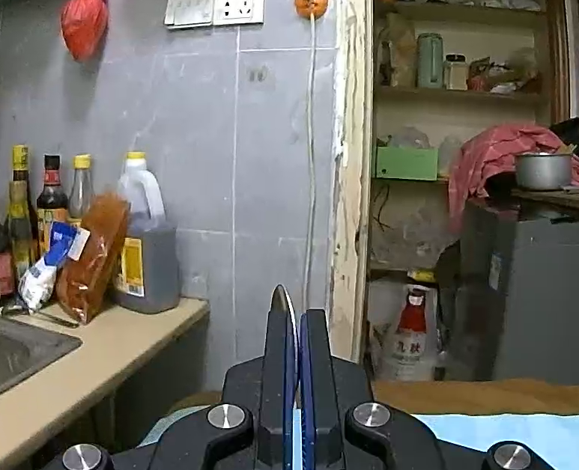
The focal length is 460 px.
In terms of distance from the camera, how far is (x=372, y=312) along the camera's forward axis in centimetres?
203.7

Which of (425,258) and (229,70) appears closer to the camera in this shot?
(229,70)

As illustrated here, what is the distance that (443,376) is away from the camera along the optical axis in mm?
1620

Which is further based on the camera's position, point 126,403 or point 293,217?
point 126,403

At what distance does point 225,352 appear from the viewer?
0.792 metres

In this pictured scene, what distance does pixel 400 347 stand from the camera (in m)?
1.641

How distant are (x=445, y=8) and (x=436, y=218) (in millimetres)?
925

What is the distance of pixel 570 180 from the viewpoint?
122.0 centimetres

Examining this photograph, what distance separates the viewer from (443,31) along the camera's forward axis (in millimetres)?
1834

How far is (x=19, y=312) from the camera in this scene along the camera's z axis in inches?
25.52

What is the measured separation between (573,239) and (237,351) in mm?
811

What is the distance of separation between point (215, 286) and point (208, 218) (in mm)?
115

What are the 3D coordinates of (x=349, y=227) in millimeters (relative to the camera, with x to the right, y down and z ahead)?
(94, -12, 722)

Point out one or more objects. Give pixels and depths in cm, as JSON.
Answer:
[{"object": "doorway", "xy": [507, 75], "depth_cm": 176.6}]

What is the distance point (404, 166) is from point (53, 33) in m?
1.391

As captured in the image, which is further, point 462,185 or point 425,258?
point 425,258

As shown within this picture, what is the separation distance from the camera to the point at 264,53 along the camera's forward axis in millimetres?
686

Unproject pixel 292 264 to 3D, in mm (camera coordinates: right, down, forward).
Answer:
(5, 48, 741)
